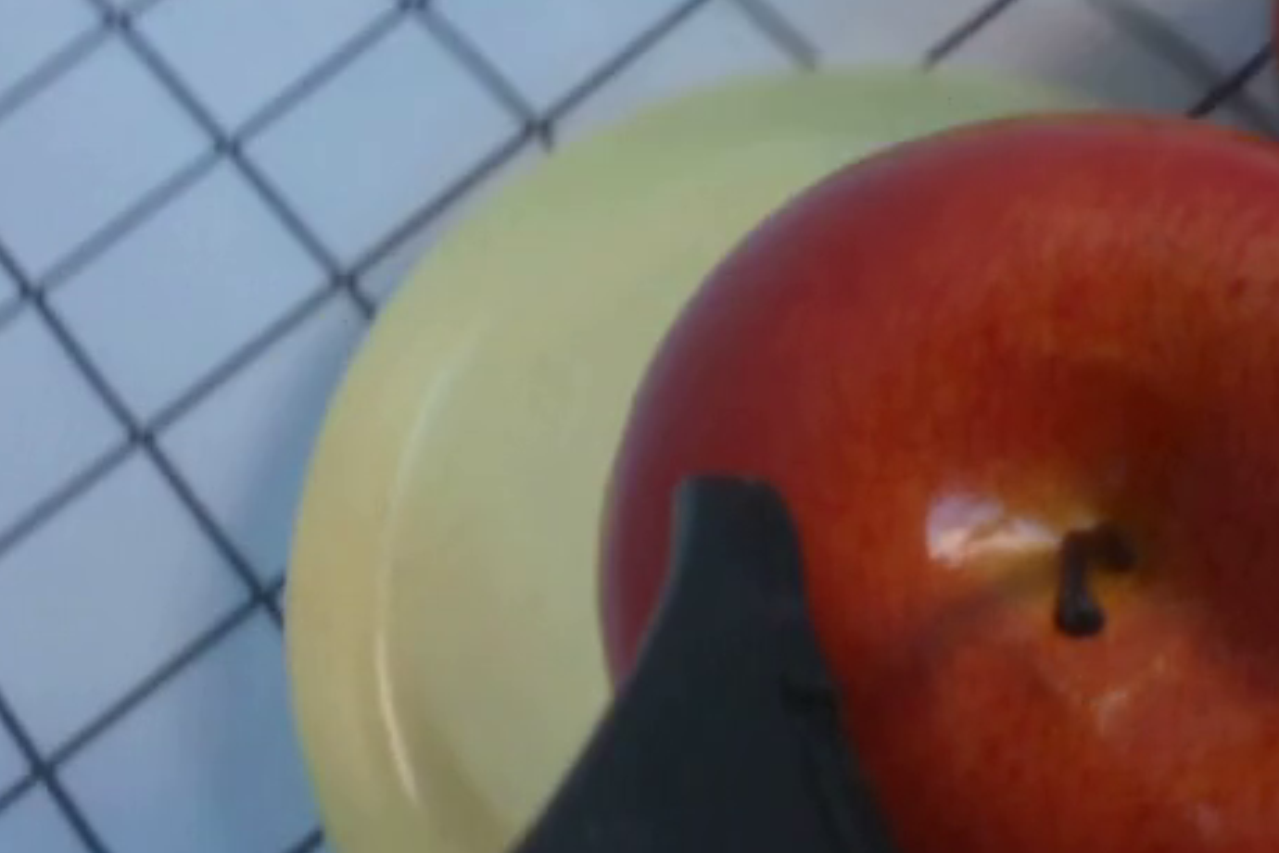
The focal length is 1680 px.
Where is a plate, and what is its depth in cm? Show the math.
Position in the image: (482, 429)
Opposite edges: (306, 763), (833, 70)
Apparent span = sqrt((833 - 306)**2 + (763 - 70)**2) = 871 px
Actual span ~ 14.9 cm
Distance = focal length * actual span / apparent span = 1680 * 14.9 / 871 = 28.7 cm
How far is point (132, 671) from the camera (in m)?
0.301
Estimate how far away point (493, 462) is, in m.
0.298
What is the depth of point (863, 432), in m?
0.121
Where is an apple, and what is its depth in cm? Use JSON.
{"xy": [1094, 482], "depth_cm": 12.0}
